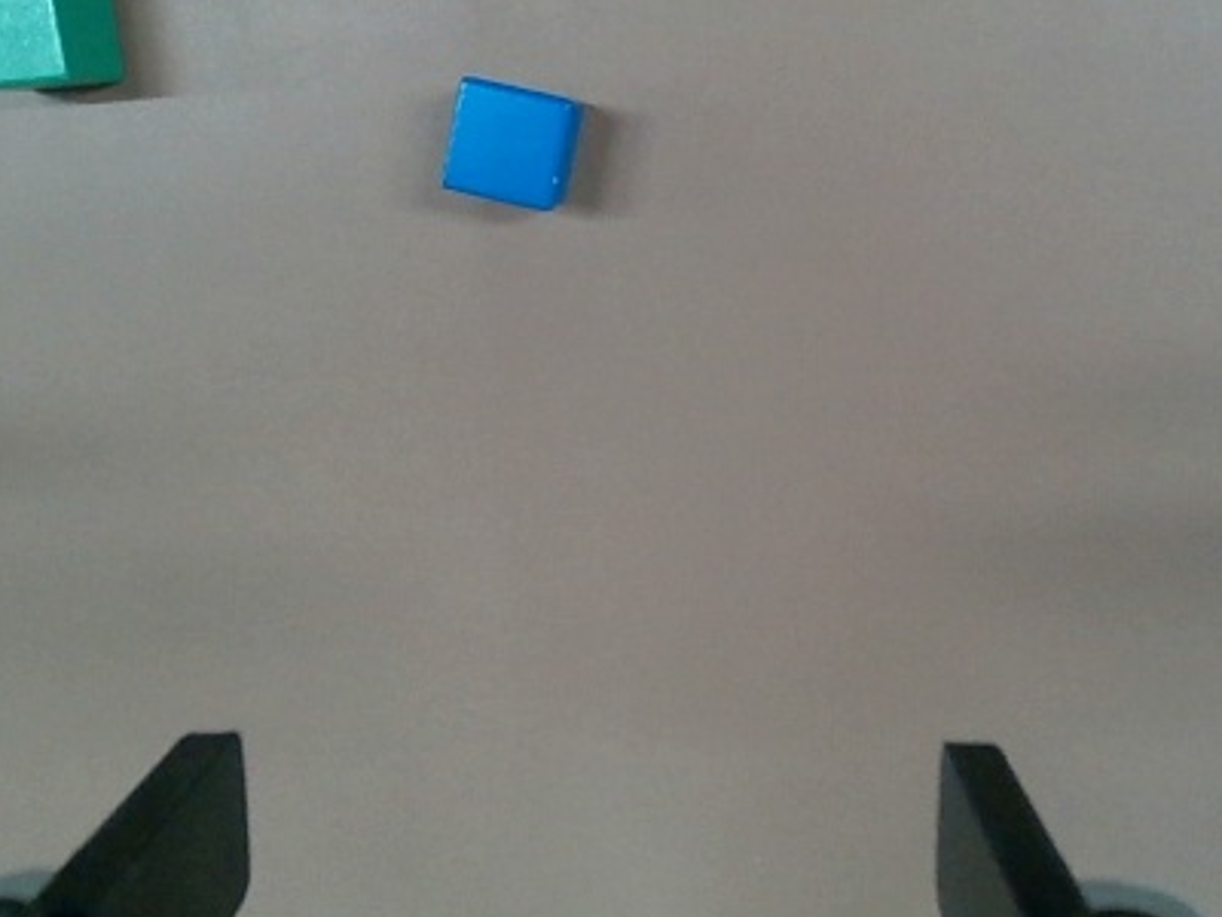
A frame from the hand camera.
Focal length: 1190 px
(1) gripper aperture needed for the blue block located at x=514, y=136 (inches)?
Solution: 2.2 inches.
